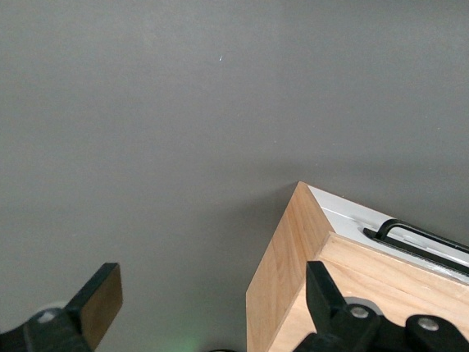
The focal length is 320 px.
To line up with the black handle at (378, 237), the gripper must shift right.
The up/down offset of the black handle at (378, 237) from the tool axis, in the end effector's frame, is 6.1cm down.
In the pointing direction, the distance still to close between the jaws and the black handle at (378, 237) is 25.7cm.
